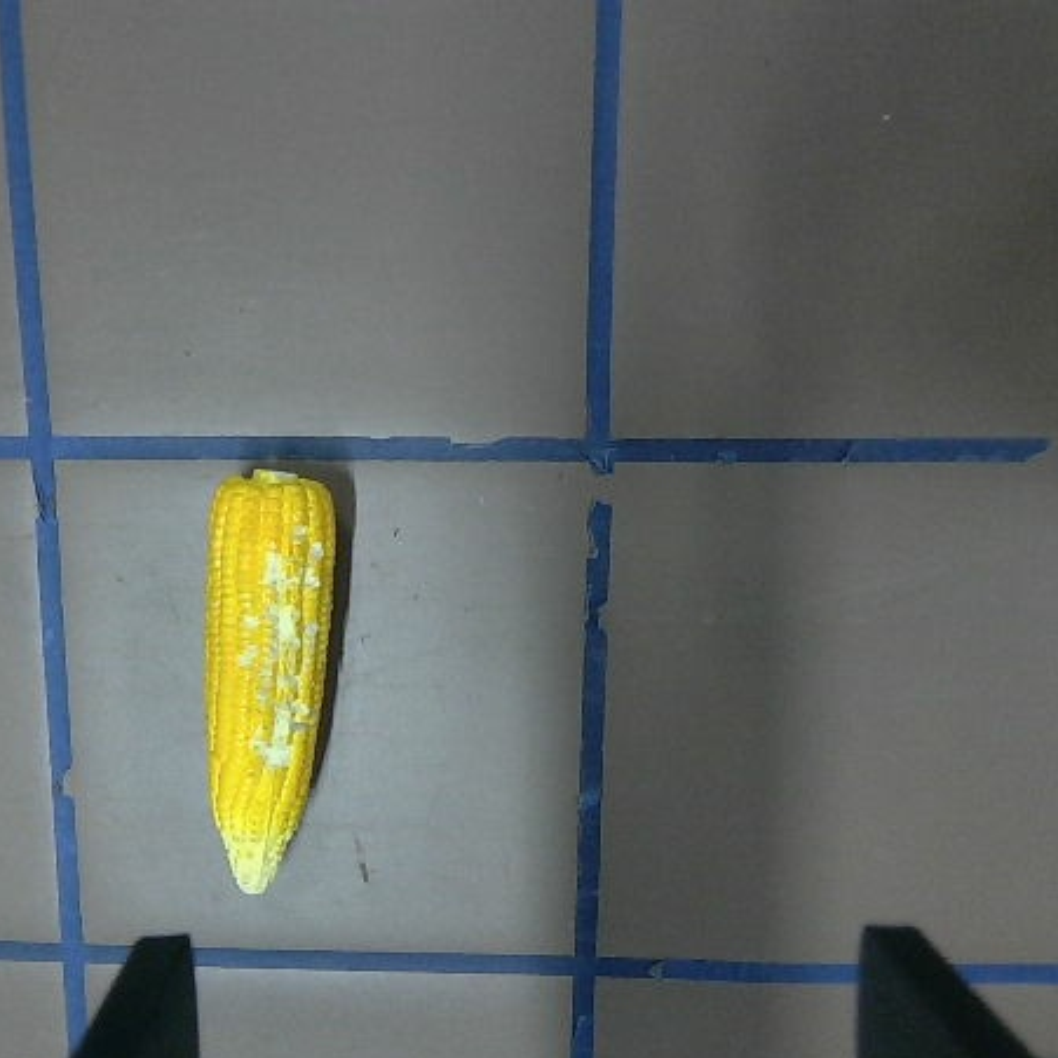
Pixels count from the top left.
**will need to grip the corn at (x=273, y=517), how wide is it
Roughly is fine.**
about 2 in

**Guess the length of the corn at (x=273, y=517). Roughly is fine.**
about 7 in

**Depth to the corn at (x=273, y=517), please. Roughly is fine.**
about 17 in

